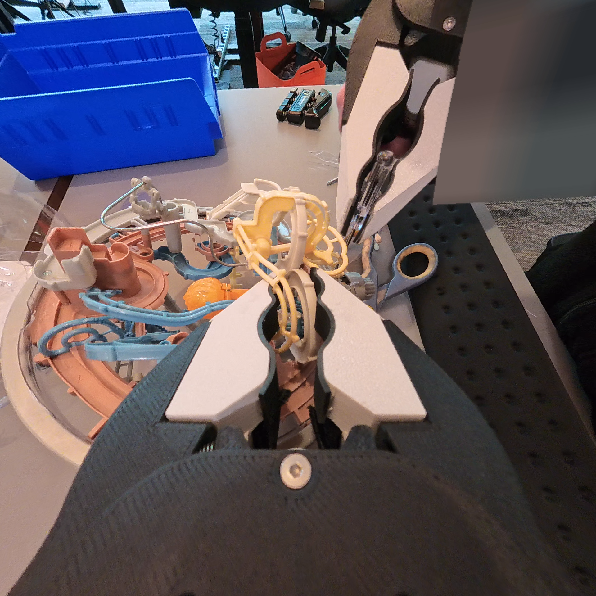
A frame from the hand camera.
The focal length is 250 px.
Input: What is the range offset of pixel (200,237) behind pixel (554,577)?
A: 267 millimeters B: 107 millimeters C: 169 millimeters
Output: C
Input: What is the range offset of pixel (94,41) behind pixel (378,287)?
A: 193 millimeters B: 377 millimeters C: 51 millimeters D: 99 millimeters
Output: D
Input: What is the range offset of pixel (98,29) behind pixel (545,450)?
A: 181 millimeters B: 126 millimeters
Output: A
